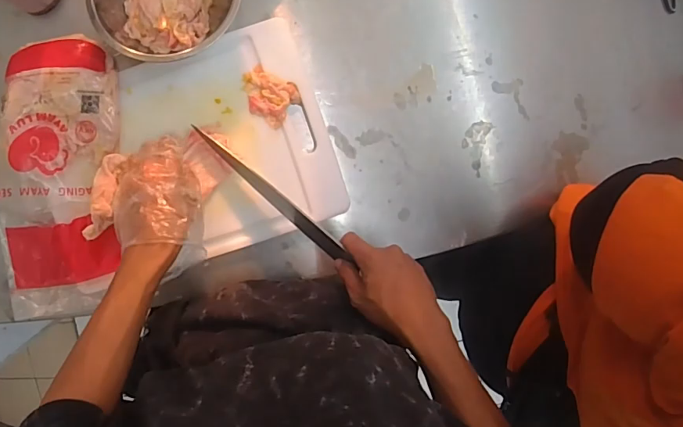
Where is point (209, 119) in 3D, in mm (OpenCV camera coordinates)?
(-152, -110, 535)

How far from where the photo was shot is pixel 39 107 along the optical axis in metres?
0.458

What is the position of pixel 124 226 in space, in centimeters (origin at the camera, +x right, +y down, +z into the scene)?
(-21.9, 1.5, 45.1)

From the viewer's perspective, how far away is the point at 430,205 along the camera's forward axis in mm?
612

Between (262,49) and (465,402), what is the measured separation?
0.448 m

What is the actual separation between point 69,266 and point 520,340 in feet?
1.815

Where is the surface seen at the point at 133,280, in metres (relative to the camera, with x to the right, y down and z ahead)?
(-0.189, 0.065, 0.413)

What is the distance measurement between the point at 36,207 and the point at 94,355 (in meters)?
0.205

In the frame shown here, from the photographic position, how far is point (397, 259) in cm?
48.4

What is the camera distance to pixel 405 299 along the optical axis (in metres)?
0.462

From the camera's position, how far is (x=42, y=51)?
1.524 feet

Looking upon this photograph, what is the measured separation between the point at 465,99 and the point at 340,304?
0.316 meters

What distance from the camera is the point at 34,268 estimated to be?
492 millimetres

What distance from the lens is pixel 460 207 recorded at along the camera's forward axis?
0.621m

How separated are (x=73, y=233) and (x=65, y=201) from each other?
44mm

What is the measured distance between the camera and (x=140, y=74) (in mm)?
512

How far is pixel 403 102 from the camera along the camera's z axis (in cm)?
59.4

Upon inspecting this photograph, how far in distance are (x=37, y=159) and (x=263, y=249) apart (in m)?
0.289
